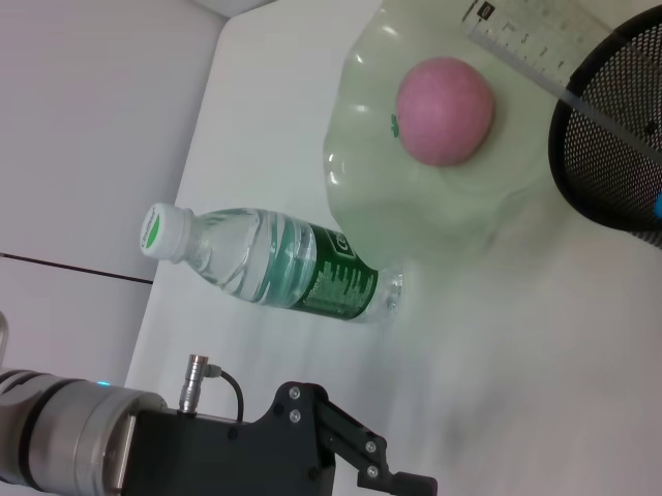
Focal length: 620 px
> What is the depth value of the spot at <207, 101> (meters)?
I'd say 0.789 meters.
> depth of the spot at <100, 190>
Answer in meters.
I'd say 0.769 meters.
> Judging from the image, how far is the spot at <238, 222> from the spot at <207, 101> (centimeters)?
~46.1 centimeters
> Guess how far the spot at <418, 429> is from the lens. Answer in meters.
Roughly 0.401 meters from the viewpoint.
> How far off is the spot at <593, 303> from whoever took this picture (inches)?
I'd estimate 12.9 inches.
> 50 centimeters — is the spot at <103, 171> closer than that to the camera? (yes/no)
No
